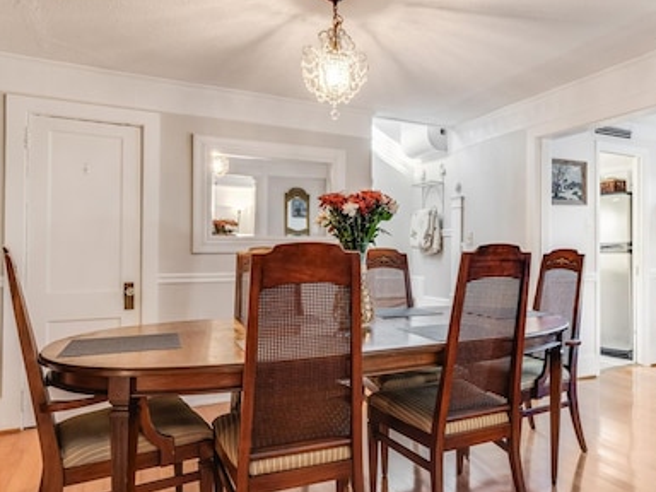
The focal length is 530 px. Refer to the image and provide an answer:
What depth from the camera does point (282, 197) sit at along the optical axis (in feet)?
14.5

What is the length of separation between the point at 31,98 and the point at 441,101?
286 centimetres

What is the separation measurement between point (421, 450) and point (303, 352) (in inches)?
62.0

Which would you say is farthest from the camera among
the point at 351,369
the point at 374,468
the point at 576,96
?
the point at 576,96

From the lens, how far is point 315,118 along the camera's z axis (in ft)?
14.8

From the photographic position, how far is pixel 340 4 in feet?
8.88

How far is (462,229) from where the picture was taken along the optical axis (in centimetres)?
503

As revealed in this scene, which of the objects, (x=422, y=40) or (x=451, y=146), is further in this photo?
(x=451, y=146)

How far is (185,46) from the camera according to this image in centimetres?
341

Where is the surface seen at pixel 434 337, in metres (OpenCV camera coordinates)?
(0.45, 0.38, 2.17)

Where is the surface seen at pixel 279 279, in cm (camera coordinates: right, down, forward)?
(-13, 10, 162)

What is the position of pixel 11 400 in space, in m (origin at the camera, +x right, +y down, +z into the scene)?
(-1.98, 0.99, 3.72)

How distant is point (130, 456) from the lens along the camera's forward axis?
1.81 metres

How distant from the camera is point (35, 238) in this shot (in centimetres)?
380

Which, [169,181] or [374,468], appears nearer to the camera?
[374,468]

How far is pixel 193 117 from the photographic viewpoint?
4201mm

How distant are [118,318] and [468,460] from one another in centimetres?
258

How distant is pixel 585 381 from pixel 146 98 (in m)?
4.10

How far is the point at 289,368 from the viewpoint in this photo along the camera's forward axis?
5.56 feet

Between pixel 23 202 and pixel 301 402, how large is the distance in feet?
9.31

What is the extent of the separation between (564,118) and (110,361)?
341cm

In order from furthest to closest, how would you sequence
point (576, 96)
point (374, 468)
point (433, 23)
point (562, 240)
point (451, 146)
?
point (451, 146), point (562, 240), point (576, 96), point (433, 23), point (374, 468)

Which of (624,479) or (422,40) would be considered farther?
(422,40)
